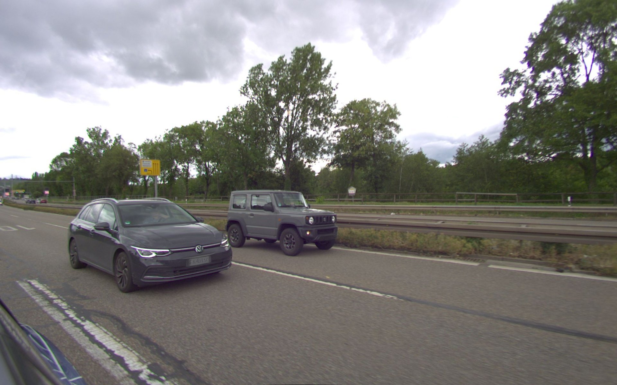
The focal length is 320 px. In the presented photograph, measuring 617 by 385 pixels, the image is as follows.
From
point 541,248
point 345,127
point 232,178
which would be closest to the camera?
point 541,248

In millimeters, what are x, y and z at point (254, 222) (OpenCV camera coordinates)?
(-1464, 902, 9459)

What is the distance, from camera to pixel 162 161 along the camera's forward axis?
56488mm

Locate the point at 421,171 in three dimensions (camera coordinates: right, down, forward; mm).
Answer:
(13544, -2187, 36899)

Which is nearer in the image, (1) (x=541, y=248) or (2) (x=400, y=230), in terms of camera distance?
(1) (x=541, y=248)

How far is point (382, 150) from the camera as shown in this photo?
1242 inches

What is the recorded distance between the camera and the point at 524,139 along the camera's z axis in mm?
24958

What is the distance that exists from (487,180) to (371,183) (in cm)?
1193

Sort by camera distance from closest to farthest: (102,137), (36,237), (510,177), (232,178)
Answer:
(36,237)
(510,177)
(232,178)
(102,137)

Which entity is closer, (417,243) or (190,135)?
(417,243)

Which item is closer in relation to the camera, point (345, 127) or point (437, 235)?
point (437, 235)

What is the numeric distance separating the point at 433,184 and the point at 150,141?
54.4 m

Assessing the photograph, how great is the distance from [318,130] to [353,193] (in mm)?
10873

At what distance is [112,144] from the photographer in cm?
7035

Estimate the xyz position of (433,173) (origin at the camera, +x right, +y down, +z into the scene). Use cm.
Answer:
(1421, -189, 3503)

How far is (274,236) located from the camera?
9188 mm

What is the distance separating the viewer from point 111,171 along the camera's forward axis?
207ft

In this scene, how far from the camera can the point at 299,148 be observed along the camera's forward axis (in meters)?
38.7

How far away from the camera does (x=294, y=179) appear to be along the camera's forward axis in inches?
1949

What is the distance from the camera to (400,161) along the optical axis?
3316 cm

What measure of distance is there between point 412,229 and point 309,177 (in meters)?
40.1

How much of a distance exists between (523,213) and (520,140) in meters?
8.65

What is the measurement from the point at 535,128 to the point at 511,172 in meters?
7.73
